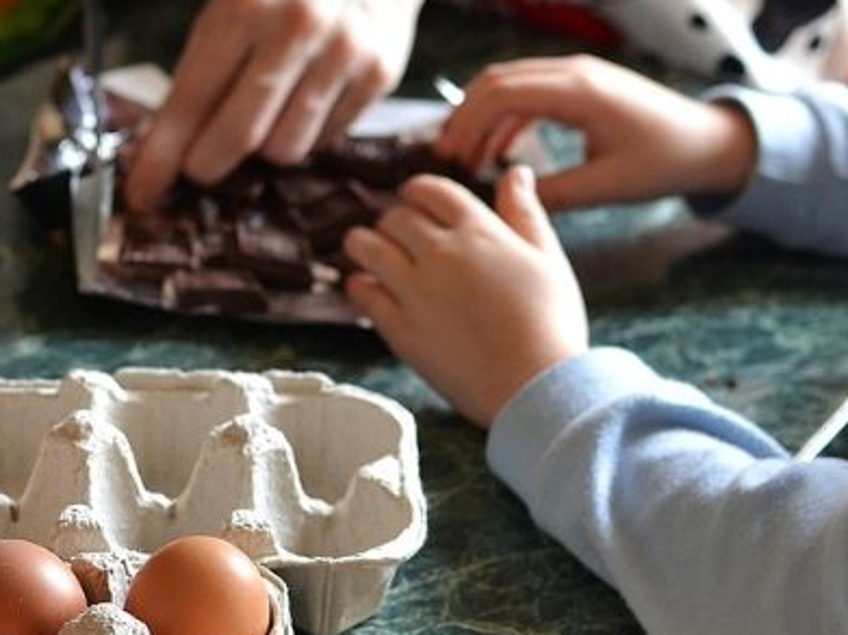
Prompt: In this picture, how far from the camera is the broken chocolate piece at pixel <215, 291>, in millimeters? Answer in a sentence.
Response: The camera is 1126 mm from the broken chocolate piece at pixel <215, 291>.

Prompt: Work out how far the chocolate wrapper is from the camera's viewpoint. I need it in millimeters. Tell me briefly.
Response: 1172 mm or so.

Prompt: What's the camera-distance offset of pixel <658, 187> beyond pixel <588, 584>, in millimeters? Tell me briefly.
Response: Looks like 180 mm.

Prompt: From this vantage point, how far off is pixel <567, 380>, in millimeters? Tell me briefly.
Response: Depth: 1045 mm.

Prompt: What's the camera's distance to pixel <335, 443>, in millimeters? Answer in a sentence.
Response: I'd estimate 1031 mm.

